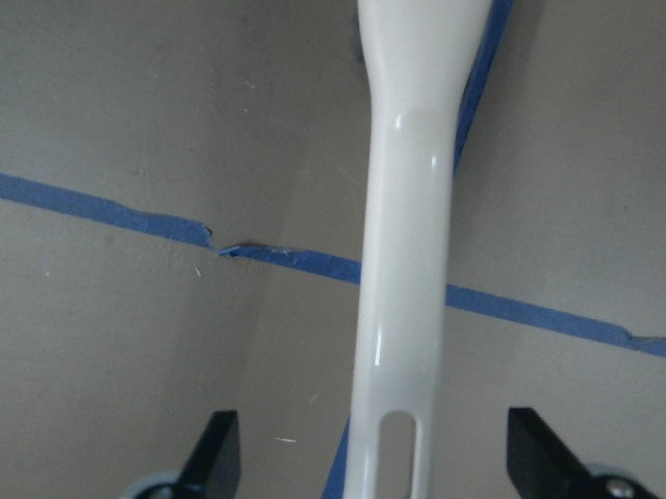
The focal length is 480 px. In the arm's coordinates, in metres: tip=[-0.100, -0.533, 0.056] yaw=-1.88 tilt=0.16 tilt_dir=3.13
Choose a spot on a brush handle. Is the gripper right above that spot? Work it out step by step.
Brush handle: at (419, 42)
Going straight down, the gripper lands at: (371, 427)
Error right in the image ≈ 0.011 m
Error up in the image ≈ 0.119 m
Image right, in the arm's axes = (cos(yaw), sin(yaw)) = (cos(-1.88), sin(-1.88)) = (-0.304, -0.953)
Image up, in the arm's axes = (-sin(yaw), cos(yaw)) = (0.953, -0.304)
Move = error right × image right + error up × image up = 0.011 × (-0.304, -0.953) + 0.119 × (0.953, -0.304) = (0.110, -0.047) m
New position = tip + move = (-0.100, -0.533) + (0.110, -0.047) = (0.010, -0.580) m
Distance to move = √(0.110² + (-0.047)²) = 0.120 m
Lined up (within 0.02 m)? 0.120 ≥ 0.02, so no
